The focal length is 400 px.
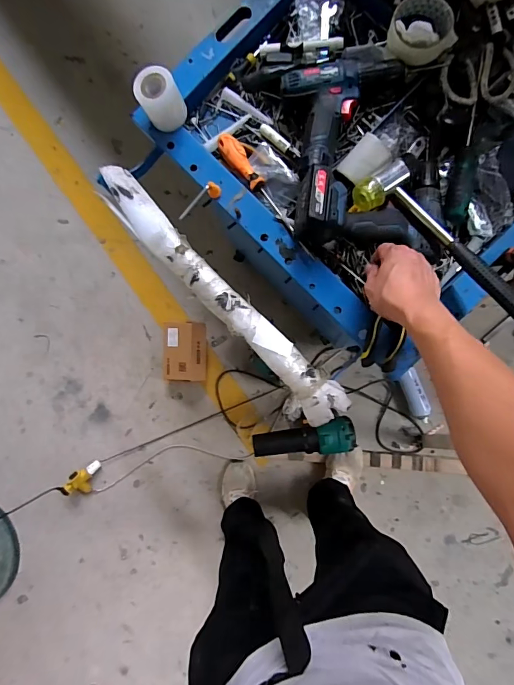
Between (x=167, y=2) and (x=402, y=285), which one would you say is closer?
(x=402, y=285)

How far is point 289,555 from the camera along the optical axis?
1.307 m

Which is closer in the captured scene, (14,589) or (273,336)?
(273,336)

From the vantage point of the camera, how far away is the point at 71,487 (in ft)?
4.446

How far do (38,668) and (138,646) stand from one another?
41.1 centimetres

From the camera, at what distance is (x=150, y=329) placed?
1.410 m

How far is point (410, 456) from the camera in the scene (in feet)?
4.285

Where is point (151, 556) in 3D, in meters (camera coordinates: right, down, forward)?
(-0.370, 0.750, 1.395)

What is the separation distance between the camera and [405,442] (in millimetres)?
1308

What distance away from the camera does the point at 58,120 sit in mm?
1460

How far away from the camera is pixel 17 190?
144.3 cm

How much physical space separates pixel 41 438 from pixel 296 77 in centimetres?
134.8

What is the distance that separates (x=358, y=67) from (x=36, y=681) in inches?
83.37

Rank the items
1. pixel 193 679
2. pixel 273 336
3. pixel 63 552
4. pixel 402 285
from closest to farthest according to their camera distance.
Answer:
1. pixel 402 285
2. pixel 273 336
3. pixel 193 679
4. pixel 63 552

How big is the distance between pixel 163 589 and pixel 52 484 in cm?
53.8

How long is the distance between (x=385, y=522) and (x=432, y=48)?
1261 millimetres

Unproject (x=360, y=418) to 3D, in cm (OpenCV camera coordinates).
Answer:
(34.0, 25.0, 131.0)

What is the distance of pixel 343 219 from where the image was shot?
1.762 ft

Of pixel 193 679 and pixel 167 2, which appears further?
pixel 167 2

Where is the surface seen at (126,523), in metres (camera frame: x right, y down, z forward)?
(-0.457, 0.635, 1.393)

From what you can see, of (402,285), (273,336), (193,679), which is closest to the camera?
(402,285)

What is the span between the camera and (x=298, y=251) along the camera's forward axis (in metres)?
0.604

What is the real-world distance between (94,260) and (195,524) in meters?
1.010
